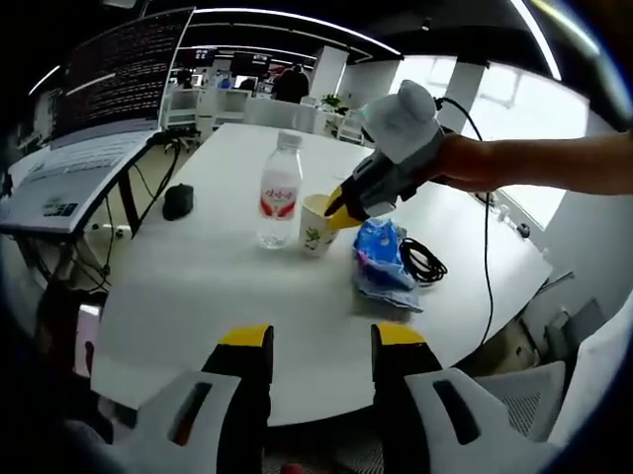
After a horizontal flip of the picture, which one should I tell a viewer is the rightmost, the mouse at column 179, row 197 or the paper cup at column 317, row 237?
the mouse
Which way, left or right in the image, would the mouse at column 179, row 197 be shoved if the paper cup at column 317, row 237 were pushed straight into it?
left
